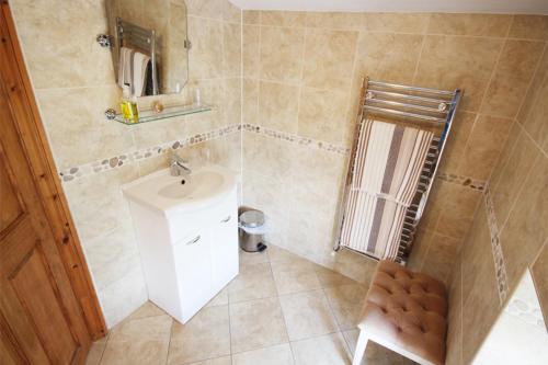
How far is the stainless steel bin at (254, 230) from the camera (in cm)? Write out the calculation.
Edges: (251, 208), (253, 252)
Physical size ≈ 35.9 cm
Size in pixels = √((253 - 251)² + (252 - 208)²) = 44 px
Focal length ≈ 280 px
Depth = focal length · physical size / size in pixels = 280 · 35.9 / 44 = 228.5 cm
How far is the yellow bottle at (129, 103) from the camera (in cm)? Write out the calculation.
Edges: (127, 84), (130, 123)
Physical size ≈ 18.1 cm
Size in pixels = √((130 - 127)² + (123 - 84)²) = 39 px
Depth = focal length · physical size / size in pixels = 280 · 18.1 / 39 = 129.9 cm
